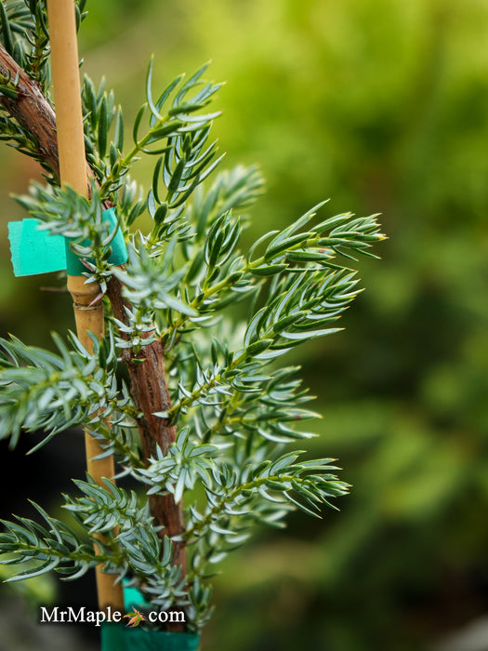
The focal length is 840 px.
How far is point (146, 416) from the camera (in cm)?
20.8
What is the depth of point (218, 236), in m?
0.197
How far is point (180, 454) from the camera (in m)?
0.192
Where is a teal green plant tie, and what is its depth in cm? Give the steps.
Position in the image: (55, 248)
Endpoints: (10, 250), (125, 245)
Size in the image = √((125 - 10)² + (250 - 245)²) = 115 px
True size ≈ 2.7 cm
Distance = focal length × true size / size in the image = 840 × 2.7 / 115 = 19.7 cm
